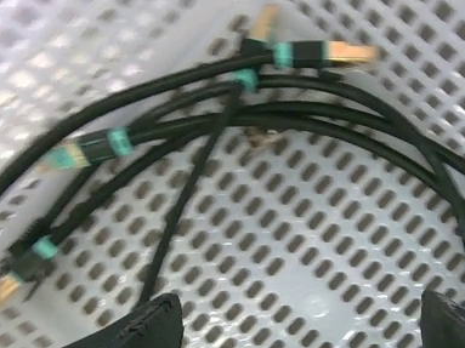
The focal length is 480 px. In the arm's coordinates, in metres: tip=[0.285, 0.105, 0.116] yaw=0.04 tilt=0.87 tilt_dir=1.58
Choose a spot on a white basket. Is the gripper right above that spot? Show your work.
White basket: at (312, 247)
Spot straight below the gripper: (294, 279)
Error right in the image ≈ 0.009 m
Error up in the image ≈ 0.017 m
Image right, in the arm's axes = (cos(yaw), sin(yaw)) = (cos(0.04), sin(0.04)) = (0.999, 0.040)
Image up, in the arm's axes = (-sin(yaw), cos(yaw)) = (-0.040, 0.999)
Move = error right × image right + error up × image up = 0.009 × (0.999, 0.040) + 0.017 × (-0.040, 0.999) = (0.008, 0.017) m
Target = tip + move = (0.285, 0.105) + (0.008, 0.017) = (0.293, 0.122) m
Length of the move = √(0.008² + 0.017²) = 0.019 m
Lined up (within 0.02 m)? 0.019 < 0.02, so yes
